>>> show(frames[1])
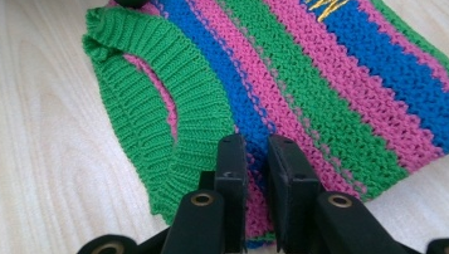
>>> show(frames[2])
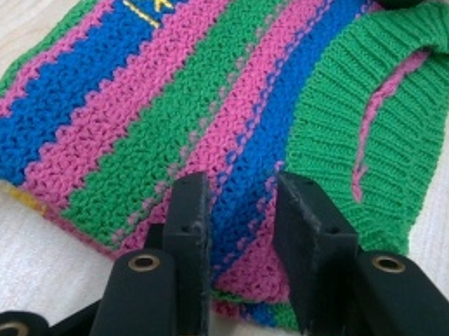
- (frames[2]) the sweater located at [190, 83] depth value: 106 millimetres
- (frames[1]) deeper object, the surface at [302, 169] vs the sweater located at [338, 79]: the sweater located at [338, 79]
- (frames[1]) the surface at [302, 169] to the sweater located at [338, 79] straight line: 42 millimetres
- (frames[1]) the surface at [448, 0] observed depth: 141 millimetres
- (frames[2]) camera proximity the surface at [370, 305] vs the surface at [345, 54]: the surface at [370, 305]
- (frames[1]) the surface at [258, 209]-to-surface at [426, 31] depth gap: 46 millimetres
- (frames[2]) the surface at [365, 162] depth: 113 millimetres
